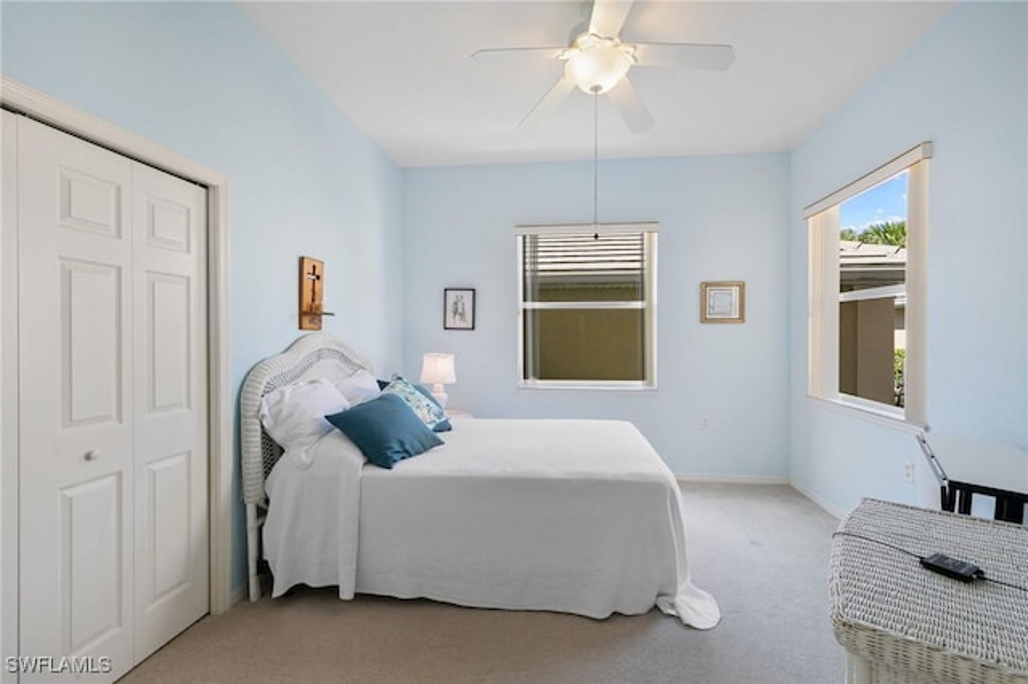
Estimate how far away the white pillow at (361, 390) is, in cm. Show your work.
Opposite edges: (343, 396), (376, 379)
True size parallel to the image plane ≈ 22.2 cm
Apparent size = √((376 − 343)² + (396 − 379)²) = 37 px
Focal length ≈ 510 px
Depth = focal length × true size / apparent size = 510 × 22.2 / 37 = 306.0 cm
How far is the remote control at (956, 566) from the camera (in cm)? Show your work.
Opposite edges: (919, 557), (985, 579)
True size parallel to the image plane ≈ 16.0 cm
Apparent size = √((985 − 919)² + (579 − 557)²) = 70 px
Depth = focal length × true size / apparent size = 510 × 16.0 / 70 = 116.6 cm
